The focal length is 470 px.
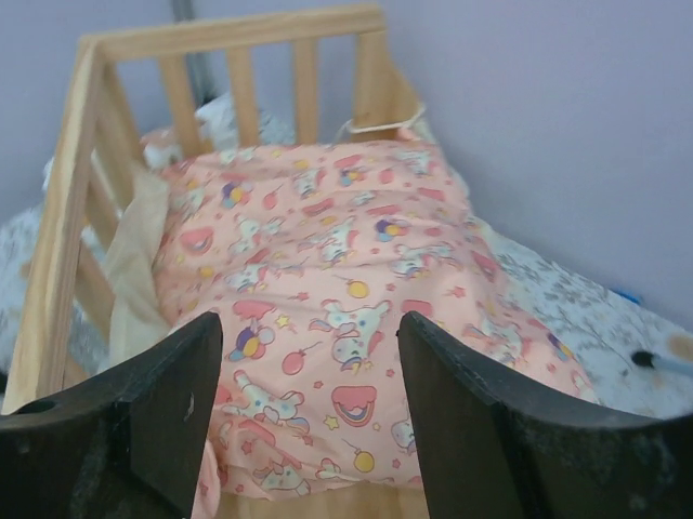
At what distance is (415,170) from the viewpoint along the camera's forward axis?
1.697ft

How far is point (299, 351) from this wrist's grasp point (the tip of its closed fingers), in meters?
0.178

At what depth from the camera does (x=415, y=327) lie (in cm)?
12.9

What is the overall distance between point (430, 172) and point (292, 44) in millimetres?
202

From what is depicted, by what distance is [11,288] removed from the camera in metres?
0.604

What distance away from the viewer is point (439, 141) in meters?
0.669

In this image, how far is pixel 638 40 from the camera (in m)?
0.463

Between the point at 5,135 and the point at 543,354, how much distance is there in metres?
0.769

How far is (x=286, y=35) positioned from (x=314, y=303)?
304 millimetres

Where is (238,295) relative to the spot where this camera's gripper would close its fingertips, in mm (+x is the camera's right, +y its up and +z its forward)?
(-69, -7, 199)

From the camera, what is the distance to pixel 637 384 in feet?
1.831

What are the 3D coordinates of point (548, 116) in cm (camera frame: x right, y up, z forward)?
(23.2, 16.6, 55.9)

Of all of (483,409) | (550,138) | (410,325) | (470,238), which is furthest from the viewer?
(550,138)

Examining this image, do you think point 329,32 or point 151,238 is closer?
point 151,238

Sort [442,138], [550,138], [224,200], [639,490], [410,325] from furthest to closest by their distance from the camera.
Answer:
[442,138], [550,138], [224,200], [410,325], [639,490]

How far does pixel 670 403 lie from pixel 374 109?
0.480 meters

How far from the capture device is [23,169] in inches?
27.90

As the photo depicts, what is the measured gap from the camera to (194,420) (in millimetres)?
113

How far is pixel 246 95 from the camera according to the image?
52.4 centimetres

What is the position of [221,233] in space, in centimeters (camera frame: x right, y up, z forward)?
(-12.6, 2.7, 46.4)

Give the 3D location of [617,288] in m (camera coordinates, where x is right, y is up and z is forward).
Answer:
(0.359, -0.038, 0.646)

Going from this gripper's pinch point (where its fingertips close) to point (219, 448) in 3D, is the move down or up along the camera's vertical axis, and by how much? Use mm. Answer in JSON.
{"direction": "down", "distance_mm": 119}

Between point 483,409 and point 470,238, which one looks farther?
point 470,238

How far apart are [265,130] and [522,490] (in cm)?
74.8

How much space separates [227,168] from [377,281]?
9.96 inches

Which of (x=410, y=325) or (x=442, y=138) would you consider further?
(x=442, y=138)

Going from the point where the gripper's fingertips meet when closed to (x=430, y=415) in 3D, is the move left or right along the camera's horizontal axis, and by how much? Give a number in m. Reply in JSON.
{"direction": "right", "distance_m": 0.031}
